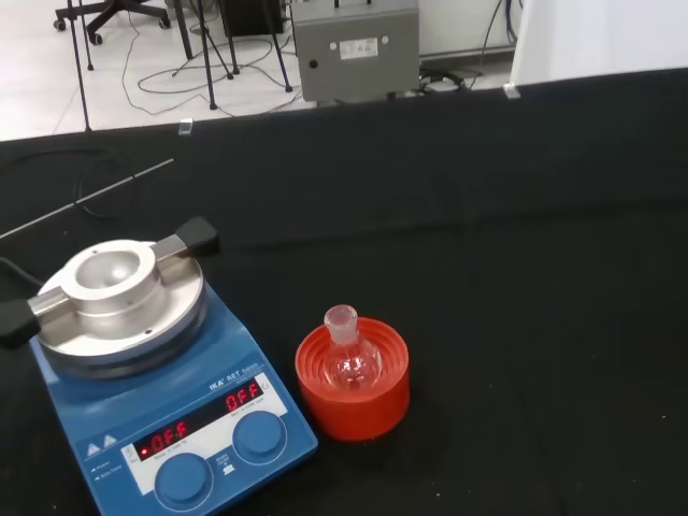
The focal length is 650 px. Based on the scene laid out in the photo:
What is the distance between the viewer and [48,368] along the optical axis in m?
0.546

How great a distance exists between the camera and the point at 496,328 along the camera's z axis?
24.55 inches

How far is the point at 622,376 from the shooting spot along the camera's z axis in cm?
56.9

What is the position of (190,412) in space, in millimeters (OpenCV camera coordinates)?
(-121, 119, 510)

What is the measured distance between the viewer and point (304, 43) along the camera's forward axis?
2265 millimetres

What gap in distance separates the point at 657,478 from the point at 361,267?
34.0 centimetres

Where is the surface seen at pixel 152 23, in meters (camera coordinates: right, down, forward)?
(-0.992, -1.205, 3.375)

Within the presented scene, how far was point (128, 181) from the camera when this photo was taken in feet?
2.878

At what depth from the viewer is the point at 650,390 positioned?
1.825 feet

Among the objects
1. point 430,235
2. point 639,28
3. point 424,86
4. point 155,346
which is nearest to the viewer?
point 155,346

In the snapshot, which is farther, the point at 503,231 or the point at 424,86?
the point at 424,86

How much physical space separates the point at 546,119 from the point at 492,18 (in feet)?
6.000

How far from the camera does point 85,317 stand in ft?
1.731

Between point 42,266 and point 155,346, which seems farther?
point 42,266

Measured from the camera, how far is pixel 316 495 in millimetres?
502

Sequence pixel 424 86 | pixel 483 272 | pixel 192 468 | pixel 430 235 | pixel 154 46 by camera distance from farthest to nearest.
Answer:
1. pixel 154 46
2. pixel 424 86
3. pixel 430 235
4. pixel 483 272
5. pixel 192 468

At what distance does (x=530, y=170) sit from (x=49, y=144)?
2.239 feet

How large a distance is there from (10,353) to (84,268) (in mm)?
166

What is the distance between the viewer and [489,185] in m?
0.811

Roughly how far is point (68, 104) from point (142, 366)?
244.5cm

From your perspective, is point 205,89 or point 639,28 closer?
point 639,28

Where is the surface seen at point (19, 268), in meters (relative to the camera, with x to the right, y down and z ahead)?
(-0.367, 0.010, 0.744)

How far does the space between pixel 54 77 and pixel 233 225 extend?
248.9 cm
